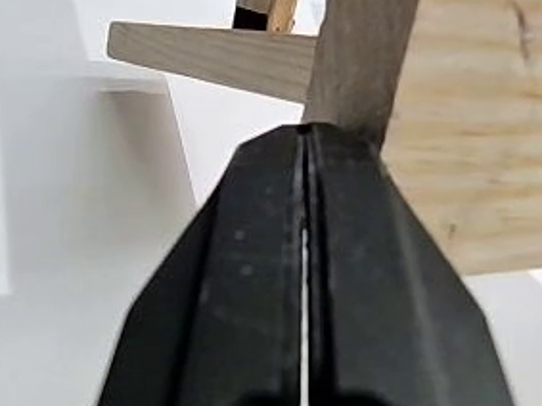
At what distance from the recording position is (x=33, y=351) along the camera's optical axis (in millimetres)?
198

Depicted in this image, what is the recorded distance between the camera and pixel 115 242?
0.763ft

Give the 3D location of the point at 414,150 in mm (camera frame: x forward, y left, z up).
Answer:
(92, -23, 9)

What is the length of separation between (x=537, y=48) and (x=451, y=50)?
1.6 centimetres

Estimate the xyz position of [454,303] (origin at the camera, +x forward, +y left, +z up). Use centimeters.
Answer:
(6.3, -2.0, -1.1)

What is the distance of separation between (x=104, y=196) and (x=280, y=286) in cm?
19.4

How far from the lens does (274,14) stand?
0.208 metres

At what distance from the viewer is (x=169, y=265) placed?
0.227ft

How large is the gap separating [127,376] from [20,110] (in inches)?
9.00

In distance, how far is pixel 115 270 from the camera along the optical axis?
0.739ft

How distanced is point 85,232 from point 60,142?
49mm

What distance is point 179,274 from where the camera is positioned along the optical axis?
6.8 cm

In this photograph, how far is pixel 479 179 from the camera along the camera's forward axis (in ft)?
0.327

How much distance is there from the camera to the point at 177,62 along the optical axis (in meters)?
0.205

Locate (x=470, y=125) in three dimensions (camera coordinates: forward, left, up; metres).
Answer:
(0.093, -0.033, 0.013)

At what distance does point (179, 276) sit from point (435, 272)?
29 millimetres

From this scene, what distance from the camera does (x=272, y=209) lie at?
7.2cm
